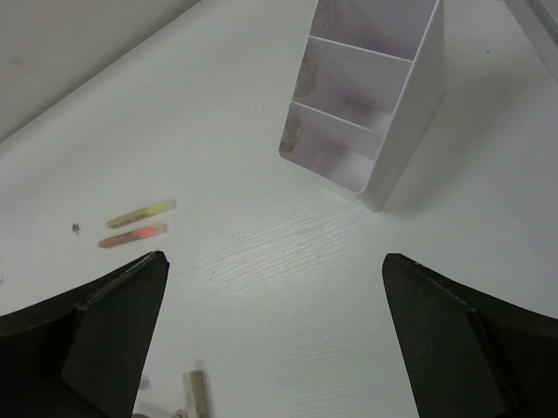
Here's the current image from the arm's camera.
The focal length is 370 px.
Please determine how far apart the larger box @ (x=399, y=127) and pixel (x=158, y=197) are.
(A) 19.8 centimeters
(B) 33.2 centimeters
B
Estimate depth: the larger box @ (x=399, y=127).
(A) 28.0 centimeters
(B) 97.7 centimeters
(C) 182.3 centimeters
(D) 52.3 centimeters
A
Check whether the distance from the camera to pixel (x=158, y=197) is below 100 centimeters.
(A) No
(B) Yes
B
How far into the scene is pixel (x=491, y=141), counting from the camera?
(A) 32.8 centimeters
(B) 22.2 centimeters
A
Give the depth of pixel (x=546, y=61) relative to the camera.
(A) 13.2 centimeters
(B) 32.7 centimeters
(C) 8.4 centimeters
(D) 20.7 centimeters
B
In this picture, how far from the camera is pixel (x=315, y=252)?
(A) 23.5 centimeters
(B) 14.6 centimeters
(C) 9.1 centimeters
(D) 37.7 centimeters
D
